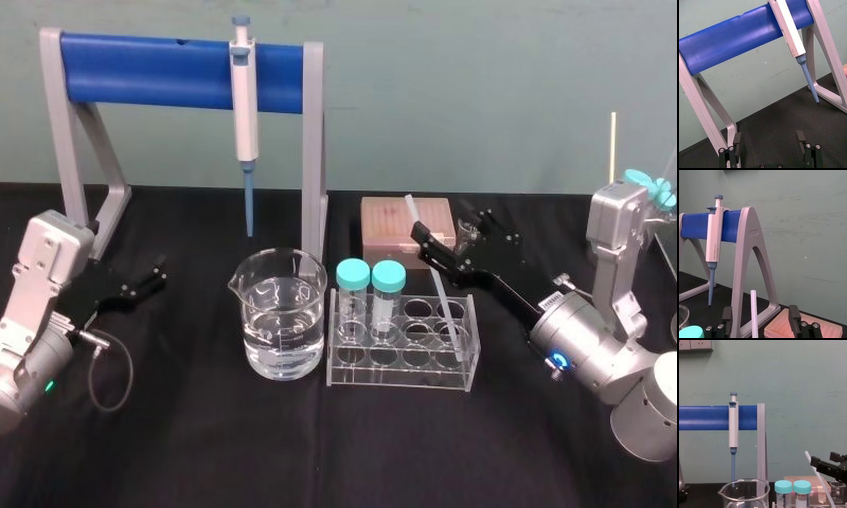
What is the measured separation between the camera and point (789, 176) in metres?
0.658

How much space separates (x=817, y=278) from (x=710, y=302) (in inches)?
18.31

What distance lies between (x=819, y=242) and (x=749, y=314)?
0.384 m

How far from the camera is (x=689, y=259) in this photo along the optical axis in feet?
4.154

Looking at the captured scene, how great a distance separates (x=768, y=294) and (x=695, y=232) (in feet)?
0.843

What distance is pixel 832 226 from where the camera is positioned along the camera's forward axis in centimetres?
61.8

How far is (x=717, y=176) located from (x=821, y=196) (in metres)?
0.556

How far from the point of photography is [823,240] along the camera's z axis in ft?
2.124

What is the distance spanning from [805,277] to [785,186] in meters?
0.379

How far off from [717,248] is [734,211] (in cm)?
8.8

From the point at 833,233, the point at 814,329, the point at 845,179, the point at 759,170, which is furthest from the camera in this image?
the point at 759,170

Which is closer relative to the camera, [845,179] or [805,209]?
[845,179]

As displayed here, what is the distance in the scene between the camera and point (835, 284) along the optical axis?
2.179 feet

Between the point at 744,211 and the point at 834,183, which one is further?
the point at 834,183

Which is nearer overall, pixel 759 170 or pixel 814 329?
pixel 814 329

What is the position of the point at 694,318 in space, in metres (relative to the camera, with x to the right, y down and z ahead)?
(-0.182, 0.172, 0.439)

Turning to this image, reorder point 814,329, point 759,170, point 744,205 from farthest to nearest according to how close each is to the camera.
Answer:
point 744,205
point 759,170
point 814,329

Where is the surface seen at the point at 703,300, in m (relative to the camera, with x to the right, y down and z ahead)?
(-0.192, 0.148, 0.531)

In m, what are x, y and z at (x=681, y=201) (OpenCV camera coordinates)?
(-0.558, -0.363, 1.121)

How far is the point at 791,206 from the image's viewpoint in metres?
0.684

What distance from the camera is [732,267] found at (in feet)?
3.154

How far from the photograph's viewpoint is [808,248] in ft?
2.264

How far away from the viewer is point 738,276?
1.087ft
